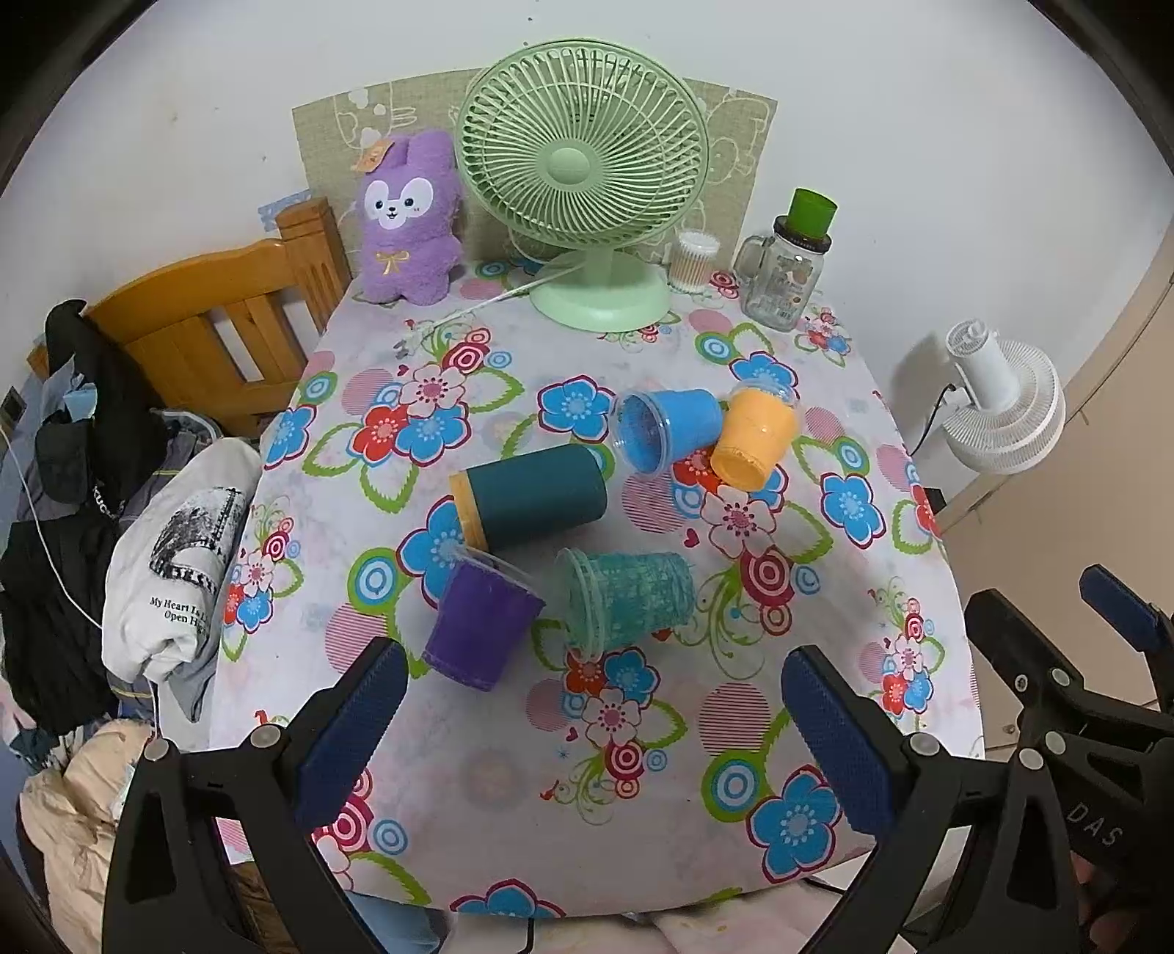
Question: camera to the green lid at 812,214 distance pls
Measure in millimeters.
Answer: 380 millimeters.

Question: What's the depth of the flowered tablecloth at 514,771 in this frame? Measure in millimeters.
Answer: 272 millimeters.

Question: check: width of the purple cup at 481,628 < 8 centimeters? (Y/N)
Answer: Y.

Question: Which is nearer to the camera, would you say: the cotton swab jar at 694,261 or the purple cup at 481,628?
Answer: The purple cup.

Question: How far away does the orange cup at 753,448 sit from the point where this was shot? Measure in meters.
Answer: 0.353 meters.

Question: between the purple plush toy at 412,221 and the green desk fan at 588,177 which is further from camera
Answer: The purple plush toy.

